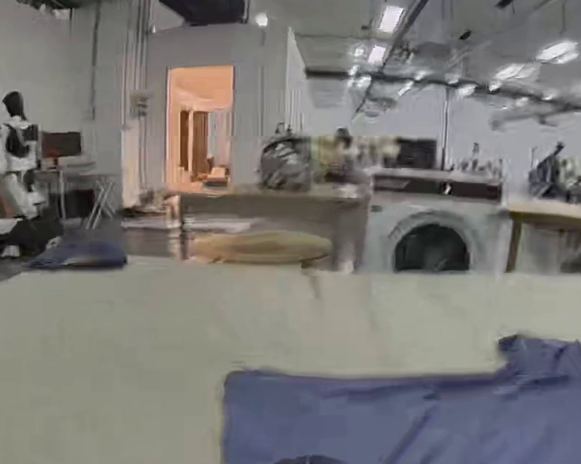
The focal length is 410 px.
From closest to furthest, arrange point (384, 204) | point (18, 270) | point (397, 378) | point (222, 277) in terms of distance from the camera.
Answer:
point (397, 378) → point (222, 277) → point (384, 204) → point (18, 270)

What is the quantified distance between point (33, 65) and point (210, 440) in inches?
241.92

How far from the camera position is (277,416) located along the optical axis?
0.481 m

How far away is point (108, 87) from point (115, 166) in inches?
49.05

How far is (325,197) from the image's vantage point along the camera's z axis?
1783 mm

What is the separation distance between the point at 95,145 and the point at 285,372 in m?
6.325

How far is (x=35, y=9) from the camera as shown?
4.680 metres

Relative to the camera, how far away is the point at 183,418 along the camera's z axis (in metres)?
0.470

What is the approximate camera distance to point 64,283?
36.96 inches

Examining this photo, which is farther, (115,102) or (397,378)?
(115,102)

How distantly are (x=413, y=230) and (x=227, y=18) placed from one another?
18.997 ft

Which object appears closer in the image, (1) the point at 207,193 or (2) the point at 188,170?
(1) the point at 207,193

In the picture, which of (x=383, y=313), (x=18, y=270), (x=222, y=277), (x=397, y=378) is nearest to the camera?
(x=397, y=378)

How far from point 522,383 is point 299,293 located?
1.788ft

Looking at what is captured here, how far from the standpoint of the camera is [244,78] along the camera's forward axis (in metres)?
6.428

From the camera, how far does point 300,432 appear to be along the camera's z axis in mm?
452

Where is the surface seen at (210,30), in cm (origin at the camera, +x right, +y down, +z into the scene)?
(-131.4, -334.9, 633.4)

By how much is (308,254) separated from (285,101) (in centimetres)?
514.0

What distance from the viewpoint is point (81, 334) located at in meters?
0.672

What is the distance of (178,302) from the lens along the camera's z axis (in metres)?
0.859

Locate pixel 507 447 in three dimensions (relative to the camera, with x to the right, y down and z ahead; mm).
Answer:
(268, 260, 416)

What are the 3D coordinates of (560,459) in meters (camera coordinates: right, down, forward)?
(0.330, 0.269, 0.381)
